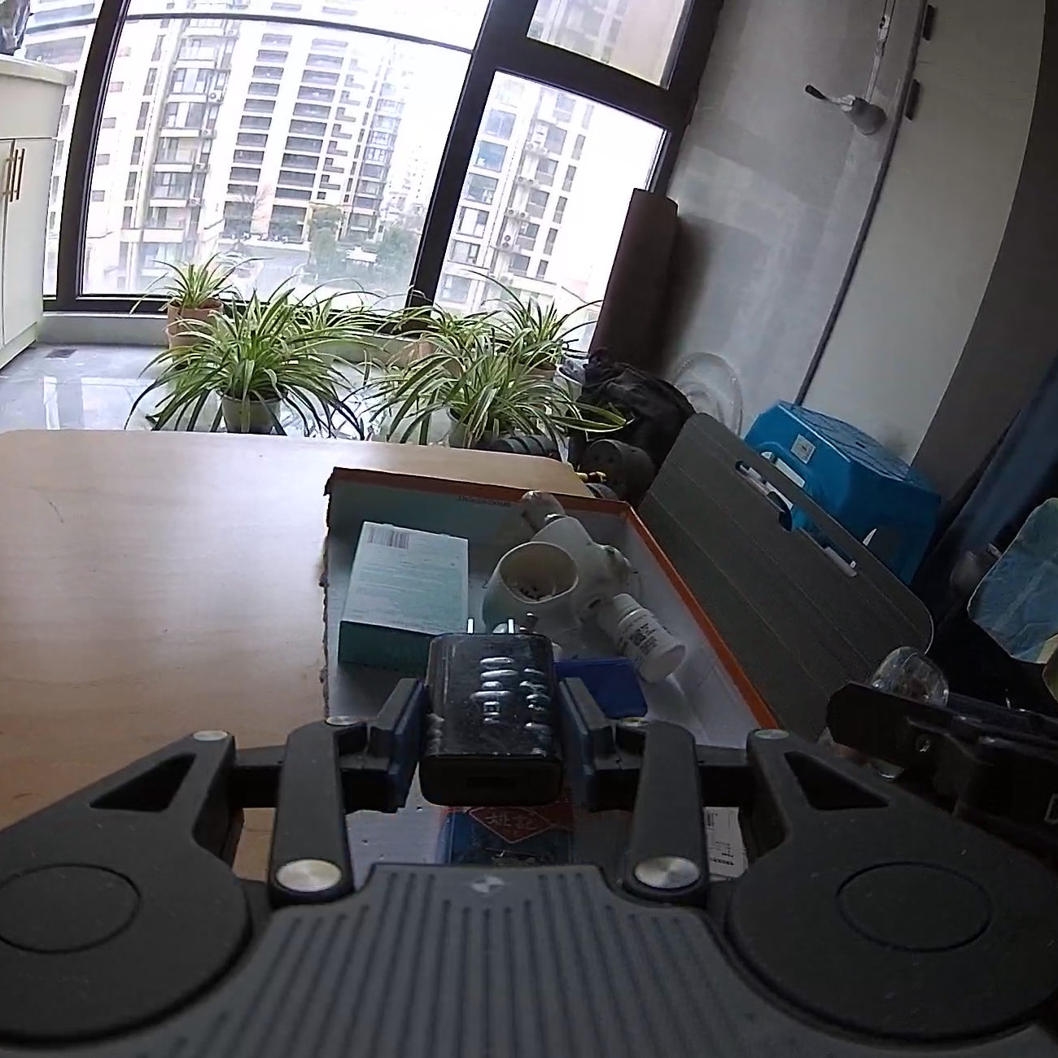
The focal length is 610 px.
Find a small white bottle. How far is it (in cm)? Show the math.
Location: (645, 631)
Endpoints: (603, 602), (673, 672)
Size in pixels = √((673 - 603)² + (672 - 602)²) = 99 px
Physical size ≈ 6.3 cm
Depth = focal length · physical size / size in pixels = 610 · 6.3 / 99 = 38.8 cm
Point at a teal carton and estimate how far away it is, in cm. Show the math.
Location: (405, 591)
Endpoints: (348, 589), (469, 614)
Size in pixels = √((469 - 348)² + (614 - 589)²) = 124 px
Physical size ≈ 6.7 cm
Depth = focal length · physical size / size in pixels = 610 · 6.7 / 124 = 33.0 cm
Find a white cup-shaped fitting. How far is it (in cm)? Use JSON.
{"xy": [535, 583], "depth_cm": 34.1}
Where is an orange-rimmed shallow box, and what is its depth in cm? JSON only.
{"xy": [684, 600], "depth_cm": 37.9}
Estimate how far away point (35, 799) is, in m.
0.195
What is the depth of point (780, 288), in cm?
130.5
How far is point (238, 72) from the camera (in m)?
1.247
